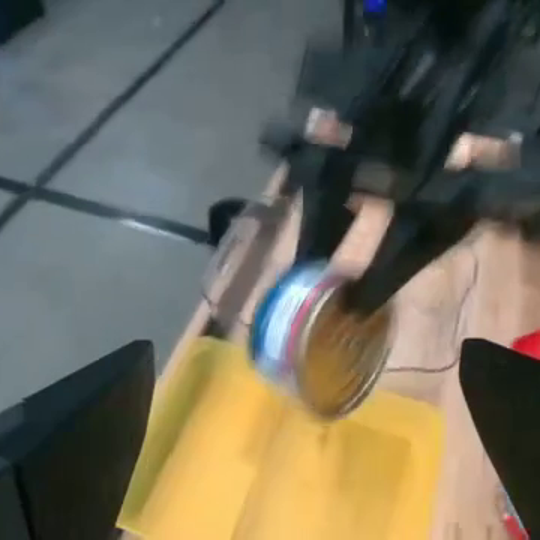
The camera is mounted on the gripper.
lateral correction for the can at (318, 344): right
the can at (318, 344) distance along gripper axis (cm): 13.7
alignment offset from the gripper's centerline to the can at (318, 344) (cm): right: 1.6, down: 6.9
